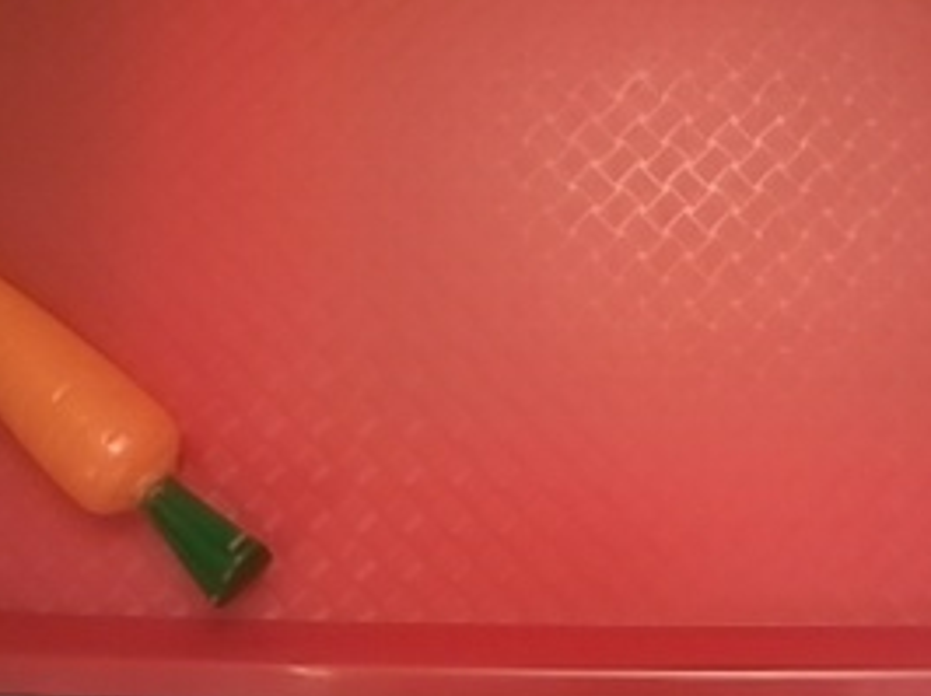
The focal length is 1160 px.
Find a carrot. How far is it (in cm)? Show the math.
Location: (47, 396)
Endpoints: (26, 451), (112, 364)
Apparent size = √((112 - 26)² + (451 - 364)²) = 122 px
True size ≈ 2.8 cm
Depth = focal length × true size / apparent size = 1160 × 2.8 / 122 = 26.6 cm
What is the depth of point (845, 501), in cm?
28.3
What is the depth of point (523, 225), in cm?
28.8
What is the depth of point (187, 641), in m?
0.271
